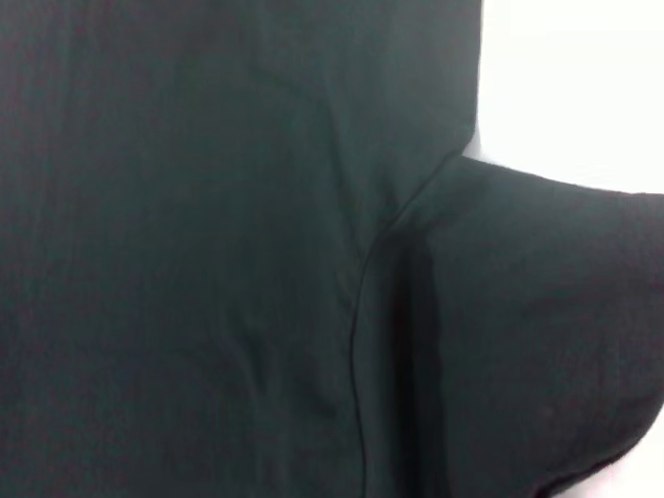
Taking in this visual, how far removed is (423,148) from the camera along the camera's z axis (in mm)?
258

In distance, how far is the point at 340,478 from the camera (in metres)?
0.233

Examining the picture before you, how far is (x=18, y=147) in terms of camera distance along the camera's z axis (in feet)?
1.278

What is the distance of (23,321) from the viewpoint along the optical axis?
0.336 m

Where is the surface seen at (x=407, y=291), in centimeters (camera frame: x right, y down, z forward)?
(2.8, 1.6, 23.7)

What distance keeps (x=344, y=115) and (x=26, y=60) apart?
9.84 inches

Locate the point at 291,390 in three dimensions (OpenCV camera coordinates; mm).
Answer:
(-15, 54, 248)

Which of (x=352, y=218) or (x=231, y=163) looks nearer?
(x=352, y=218)

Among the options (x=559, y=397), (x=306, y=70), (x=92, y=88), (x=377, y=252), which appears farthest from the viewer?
(x=92, y=88)

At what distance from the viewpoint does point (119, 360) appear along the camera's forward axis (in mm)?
297

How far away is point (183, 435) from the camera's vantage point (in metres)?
0.266

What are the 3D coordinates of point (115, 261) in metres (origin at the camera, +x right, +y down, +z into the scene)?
(-0.105, 0.006, 0.320)

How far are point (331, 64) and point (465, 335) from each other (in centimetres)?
13.9

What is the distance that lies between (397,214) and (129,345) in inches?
5.45

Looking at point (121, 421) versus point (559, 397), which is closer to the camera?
point (559, 397)

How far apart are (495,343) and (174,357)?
0.138 meters

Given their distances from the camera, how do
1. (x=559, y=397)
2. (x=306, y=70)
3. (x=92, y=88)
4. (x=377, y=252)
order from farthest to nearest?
(x=92, y=88) > (x=306, y=70) > (x=377, y=252) > (x=559, y=397)

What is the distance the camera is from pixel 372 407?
0.229 m

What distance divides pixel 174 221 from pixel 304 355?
0.102 metres

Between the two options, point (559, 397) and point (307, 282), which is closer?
point (559, 397)

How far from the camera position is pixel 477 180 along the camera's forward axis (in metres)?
0.242

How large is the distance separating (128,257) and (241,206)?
0.218ft

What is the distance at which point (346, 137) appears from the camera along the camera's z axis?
0.893 ft
